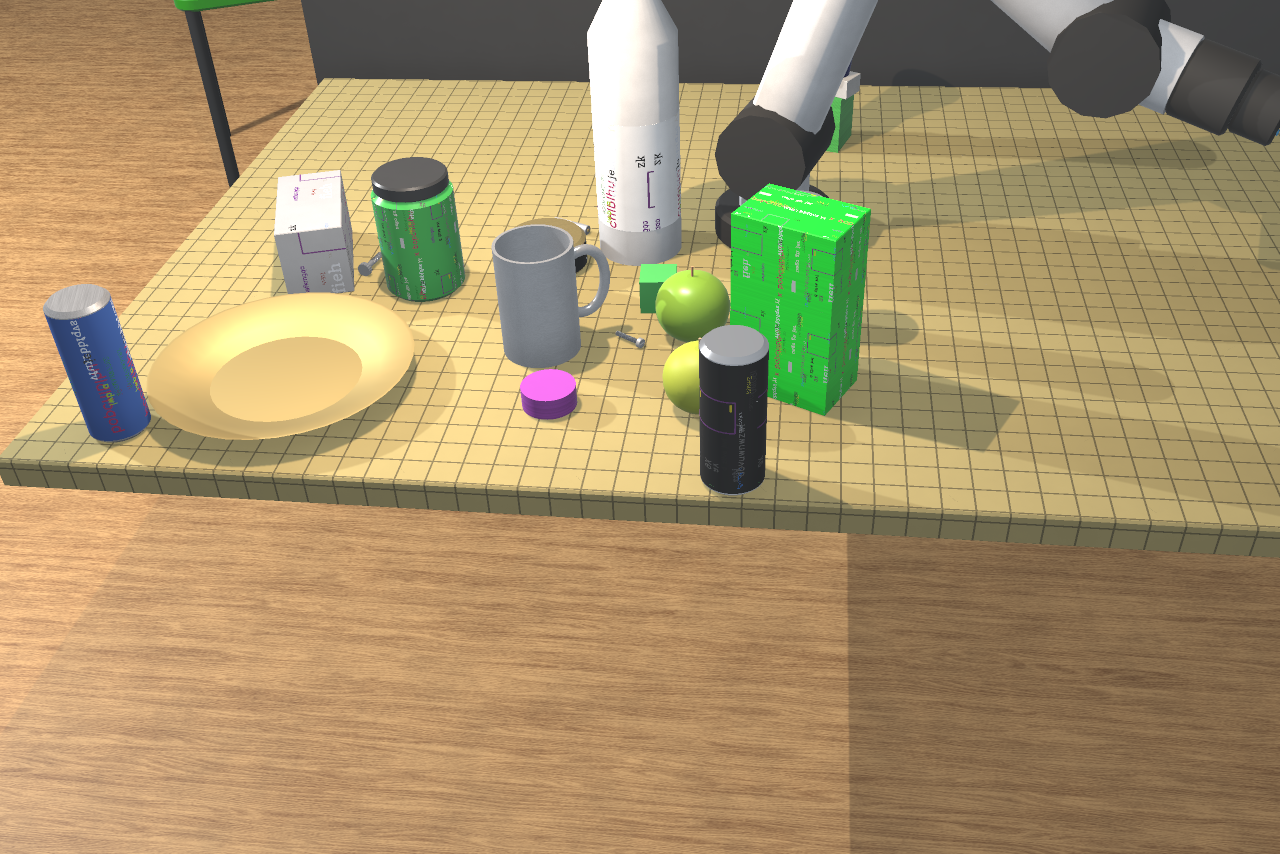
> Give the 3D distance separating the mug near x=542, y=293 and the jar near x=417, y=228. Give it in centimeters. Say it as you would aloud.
eighteen centimetres
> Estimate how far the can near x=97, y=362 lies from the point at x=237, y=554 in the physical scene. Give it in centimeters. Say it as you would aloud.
eighty-eight centimetres
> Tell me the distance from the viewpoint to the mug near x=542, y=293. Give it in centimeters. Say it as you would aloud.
one hundred twelve centimetres
